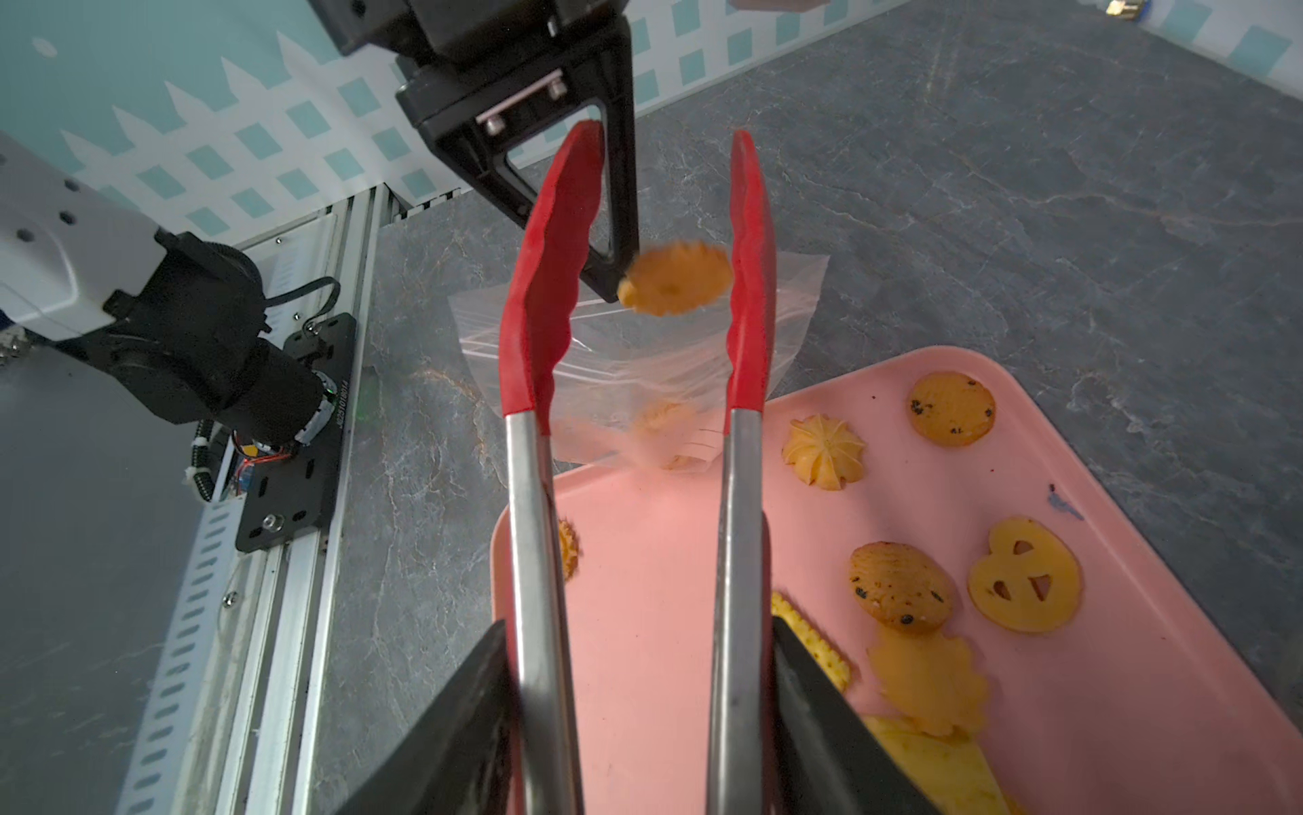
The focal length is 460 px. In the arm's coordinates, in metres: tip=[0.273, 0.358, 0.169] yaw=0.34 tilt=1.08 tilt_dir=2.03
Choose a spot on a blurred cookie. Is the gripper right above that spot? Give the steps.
Blurred cookie: pixel (677, 277)
Spot straight below the gripper: (711, 698)
Offset right in the picture ≈ 0.009 m (measured parallel to the ground, though from here the point appears left of the landing spot)
Offset up in the picture ≈ 0.123 m
Picture right, in the arm's axes = (cos(yaw), sin(yaw)) = (cos(0.34), sin(0.34)) = (0.943, 0.333)
Picture up, in the arm's axes = (-sin(yaw), cos(yaw)) = (-0.333, 0.943)
Move = offset right × picture right + offset up × picture up = 0.009 × (0.943, 0.333) + 0.123 × (-0.333, 0.943) = (-0.032, 0.119) m
New position = tip + move = (0.273, 0.358) + (-0.032, 0.119) = (0.241, 0.477) m
Distance to move = √((-0.032)² + 0.119²) = 0.123 m
Lined up (within 0.02 m)? 0.123 ≥ 0.02, so no
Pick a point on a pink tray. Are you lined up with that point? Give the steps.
Pink tray: pixel (1092, 705)
Spot straight below the gripper: (711, 698)
Offset right in the picture ≈ 0.154 m
Offset up in the picture ≈ -0.002 m
Picture right, in the arm's axes = (cos(yaw), sin(yaw)) = (cos(0.34), sin(0.34)) = (0.943, 0.333)
Picture up, in the arm's axes = (-sin(yaw), cos(yaw)) = (-0.333, 0.943)
Move = offset right × picture right + offset up × picture up = 0.154 × (0.943, 0.333) + (-0.002) × (-0.333, 0.943) = (0.146, 0.049) m
New position = tip + move = (0.273, 0.358) + (0.146, 0.049) = (0.419, 0.407) m
Distance to move = √(0.146² + 0.049²) = 0.154 m
Lined up (within 0.02 m)? 0.154 ≥ 0.02, so no
